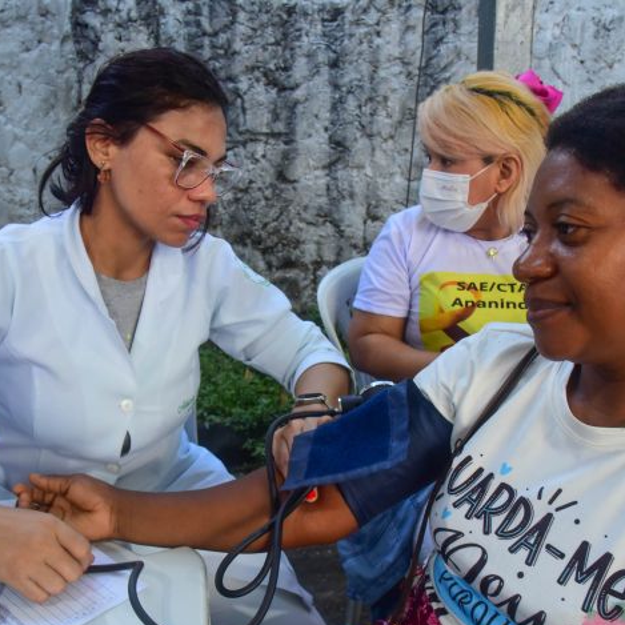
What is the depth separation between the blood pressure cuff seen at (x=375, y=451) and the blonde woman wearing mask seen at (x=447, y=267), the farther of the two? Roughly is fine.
647 millimeters
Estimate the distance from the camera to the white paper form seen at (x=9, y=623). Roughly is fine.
919 millimeters
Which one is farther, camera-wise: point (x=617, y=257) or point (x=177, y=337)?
point (x=177, y=337)
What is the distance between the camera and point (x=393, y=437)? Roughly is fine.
1071 millimeters
